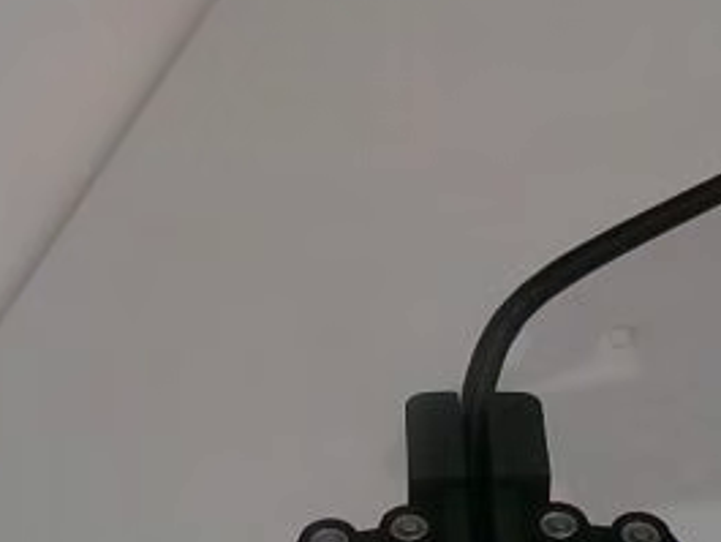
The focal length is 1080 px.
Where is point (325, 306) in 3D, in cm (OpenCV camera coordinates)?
(-1.2, 1.2, 36.8)

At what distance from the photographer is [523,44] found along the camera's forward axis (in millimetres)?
418

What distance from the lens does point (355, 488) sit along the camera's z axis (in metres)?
0.309

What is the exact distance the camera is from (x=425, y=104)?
41.9cm

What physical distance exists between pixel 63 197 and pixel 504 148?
0.242 meters

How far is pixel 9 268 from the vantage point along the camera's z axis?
503mm

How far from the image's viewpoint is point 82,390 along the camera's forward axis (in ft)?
1.308

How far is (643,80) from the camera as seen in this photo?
14.70 inches

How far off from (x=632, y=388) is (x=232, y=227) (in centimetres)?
18.9

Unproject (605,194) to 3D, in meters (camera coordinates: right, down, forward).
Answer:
(0.079, -0.025, 0.343)

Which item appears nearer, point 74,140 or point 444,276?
point 444,276

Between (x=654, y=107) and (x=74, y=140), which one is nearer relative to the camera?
(x=654, y=107)

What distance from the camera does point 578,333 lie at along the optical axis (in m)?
0.309

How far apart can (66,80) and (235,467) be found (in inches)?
10.27

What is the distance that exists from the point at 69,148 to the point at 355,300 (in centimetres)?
22.7

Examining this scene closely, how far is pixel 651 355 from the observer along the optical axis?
29.4cm
